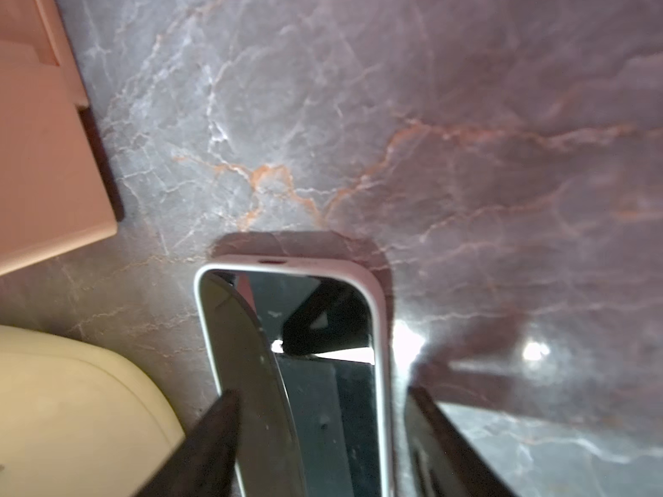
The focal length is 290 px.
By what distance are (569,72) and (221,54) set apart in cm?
9.2

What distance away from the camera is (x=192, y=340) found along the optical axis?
13.8 cm

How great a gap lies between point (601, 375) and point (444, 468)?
0.161 ft

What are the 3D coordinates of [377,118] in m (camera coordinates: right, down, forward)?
(0.012, -0.034, 0.079)

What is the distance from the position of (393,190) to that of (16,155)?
0.13 meters

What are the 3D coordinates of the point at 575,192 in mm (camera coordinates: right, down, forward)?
(57, -12, 70)

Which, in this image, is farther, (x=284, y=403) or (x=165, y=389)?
(x=165, y=389)

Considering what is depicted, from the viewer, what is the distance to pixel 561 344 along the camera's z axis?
81 millimetres

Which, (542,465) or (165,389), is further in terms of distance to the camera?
(165,389)

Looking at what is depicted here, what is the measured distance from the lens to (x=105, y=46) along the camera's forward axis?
0.10m

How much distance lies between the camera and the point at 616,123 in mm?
63

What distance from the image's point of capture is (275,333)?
4.19 inches

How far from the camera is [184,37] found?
0.298 ft

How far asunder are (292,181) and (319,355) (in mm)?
58

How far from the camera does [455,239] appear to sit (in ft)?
0.27

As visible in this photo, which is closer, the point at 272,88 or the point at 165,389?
the point at 272,88

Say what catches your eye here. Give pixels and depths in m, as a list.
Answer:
- white-cased phone [303,312]: 0.098 m

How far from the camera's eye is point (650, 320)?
0.238 feet
